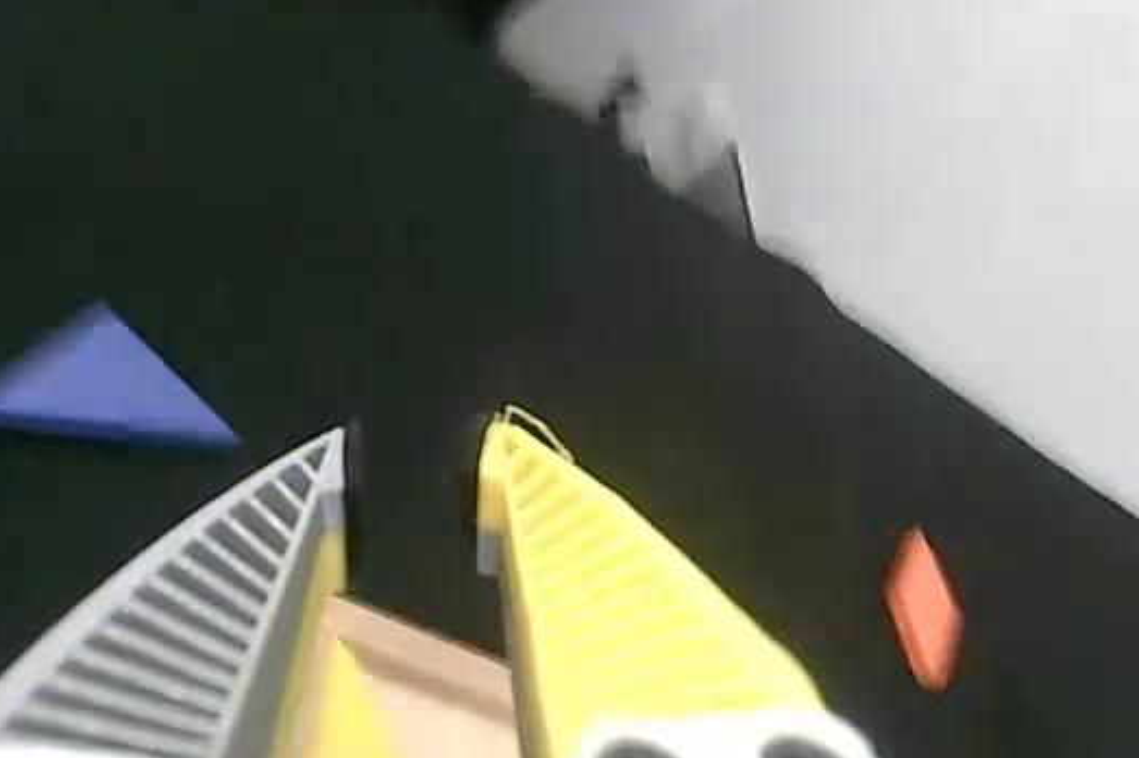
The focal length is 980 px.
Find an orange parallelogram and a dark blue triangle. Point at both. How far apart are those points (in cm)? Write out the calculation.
Orange parallelogram: pixel (920, 604), depth ≈ 41.5 cm
Dark blue triangle: pixel (103, 388), depth ≈ 25.8 cm
Offset across the image ≈ 30.8 cm
Depth offset = 41.5 − 25.8 = 15.7 cm
Straight-line distance = √(offset across the image² + depth offset²) = √(30.8² + 15.7²) = 34.6 cm
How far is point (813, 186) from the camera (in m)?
1.06
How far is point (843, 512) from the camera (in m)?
0.42
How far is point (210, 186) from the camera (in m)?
0.33
